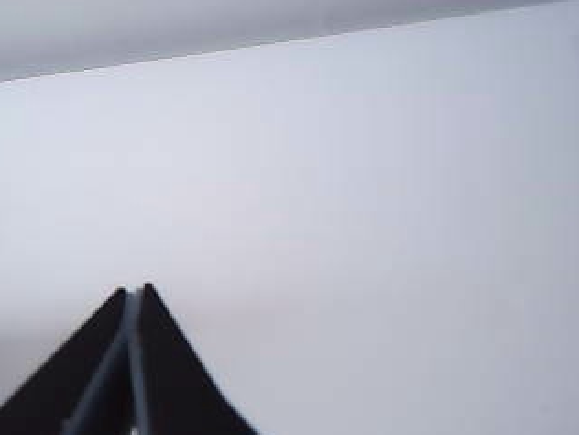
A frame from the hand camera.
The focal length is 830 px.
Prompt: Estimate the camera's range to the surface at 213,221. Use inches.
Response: 14.4 inches

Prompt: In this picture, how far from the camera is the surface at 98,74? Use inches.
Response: 20.8 inches

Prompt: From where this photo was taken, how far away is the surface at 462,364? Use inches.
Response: 11.1 inches

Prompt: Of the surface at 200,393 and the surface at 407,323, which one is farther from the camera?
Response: the surface at 407,323

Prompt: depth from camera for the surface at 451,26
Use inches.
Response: 20.8 inches

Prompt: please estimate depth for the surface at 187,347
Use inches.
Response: 4.4 inches

